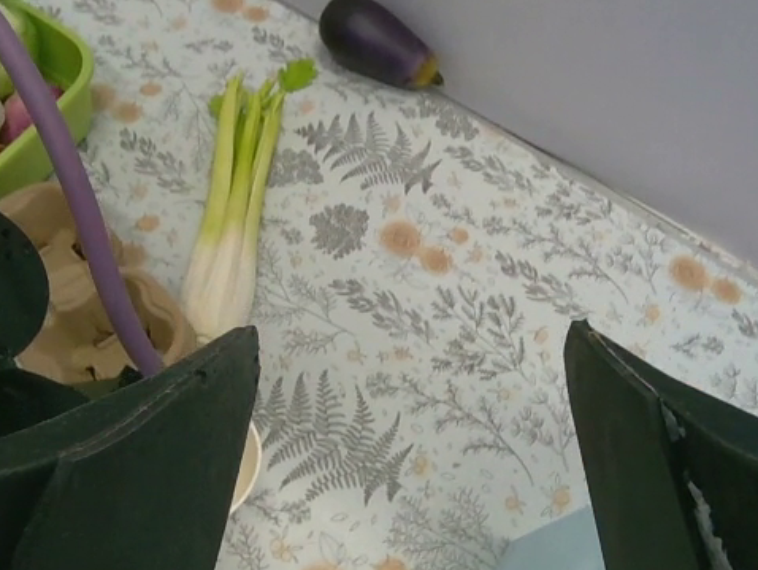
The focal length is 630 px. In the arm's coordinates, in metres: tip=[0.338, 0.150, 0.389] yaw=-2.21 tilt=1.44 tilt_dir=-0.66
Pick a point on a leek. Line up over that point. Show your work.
Leek: pixel (218, 292)
Spot straight below the gripper: (360, 553)
Offset right in the image ~ -0.128 m
Offset up in the image ~ 0.185 m
Image right, in the arm's axes = (cos(yaw), sin(yaw)) = (cos(-2.21), sin(-2.21)) = (-0.597, -0.803)
Image up, in the arm's axes = (-sin(yaw), cos(yaw)) = (0.803, -0.597)
Move = offset right * image right + offset up * image up = -0.128 * (-0.597, -0.803) + 0.185 * (0.803, -0.597) = (0.225, -0.008) m
New position = tip + move = (0.338, 0.150) + (0.225, -0.008) = (0.563, 0.142) m
Length of the move = sqrt(0.225**2 + (-0.008)**2) = 0.225 m
Already lined up (within 0.02 m)? 0.225 >= 0.02, so no
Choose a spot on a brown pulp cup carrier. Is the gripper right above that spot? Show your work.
Brown pulp cup carrier: pixel (76, 350)
Spot straight below the gripper: (360, 553)
Offset right in the image ~ -0.229 m
Offset up in the image ~ 0.134 m
Image right, in the arm's axes = (cos(yaw), sin(yaw)) = (cos(-2.21), sin(-2.21)) = (-0.597, -0.803)
Image up, in the arm's axes = (-sin(yaw), cos(yaw)) = (0.803, -0.597)
Move = offset right * image right + offset up * image up = -0.229 * (-0.597, -0.803) + 0.134 * (0.803, -0.597) = (0.244, 0.104) m
New position = tip + move = (0.338, 0.150) + (0.244, 0.104) = (0.582, 0.254) m
Length of the move = sqrt(0.244**2 + 0.104**2) = 0.265 m
Lined up (within 0.02 m)? 0.265 >= 0.02, so no
